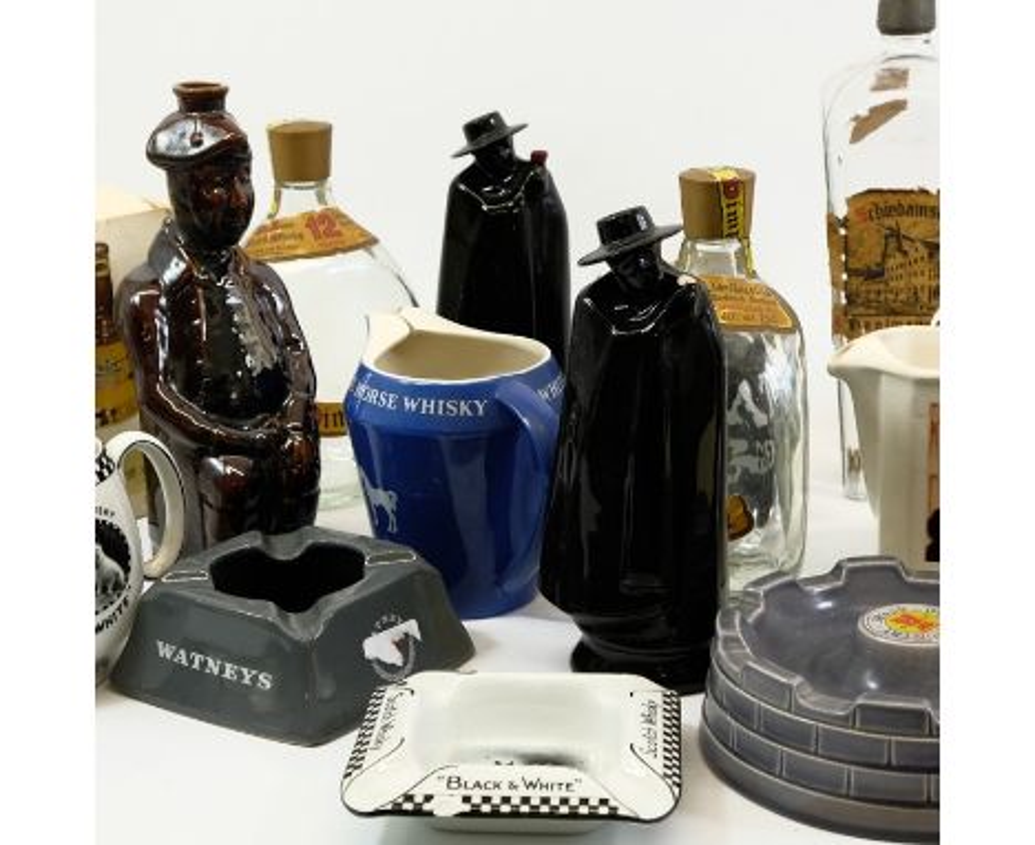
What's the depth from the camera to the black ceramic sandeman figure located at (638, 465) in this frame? 1.73 m
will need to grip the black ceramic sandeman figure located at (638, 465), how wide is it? 0.09 m
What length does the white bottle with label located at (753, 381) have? 0.23 m
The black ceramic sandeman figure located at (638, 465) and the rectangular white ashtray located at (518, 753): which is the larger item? The black ceramic sandeman figure
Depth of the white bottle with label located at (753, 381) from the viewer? 1.89 m
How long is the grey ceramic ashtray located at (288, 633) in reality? 0.17 m
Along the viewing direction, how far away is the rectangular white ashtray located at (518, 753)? 1.68 m
